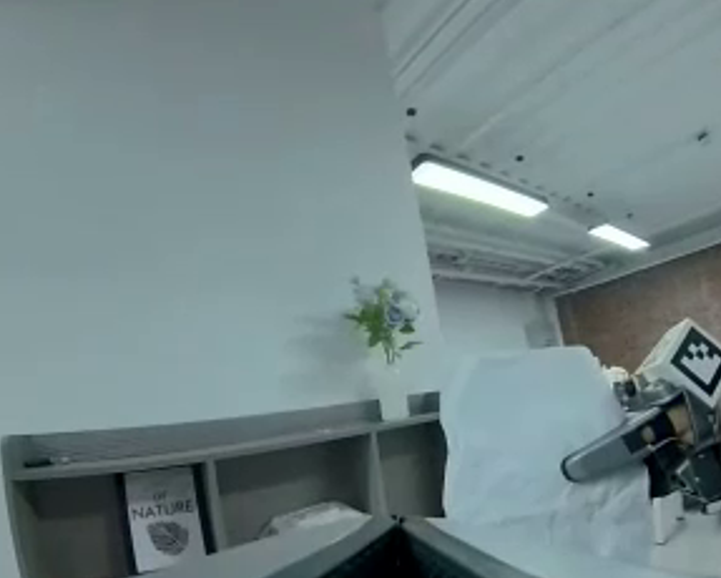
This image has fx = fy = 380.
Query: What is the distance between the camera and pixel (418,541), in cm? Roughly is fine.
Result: 9
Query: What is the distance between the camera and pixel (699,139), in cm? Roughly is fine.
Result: 230
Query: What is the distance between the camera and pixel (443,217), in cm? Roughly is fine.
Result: 342
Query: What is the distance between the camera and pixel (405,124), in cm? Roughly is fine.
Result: 224
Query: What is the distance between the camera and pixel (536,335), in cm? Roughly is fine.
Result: 498
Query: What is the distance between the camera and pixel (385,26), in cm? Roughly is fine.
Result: 158
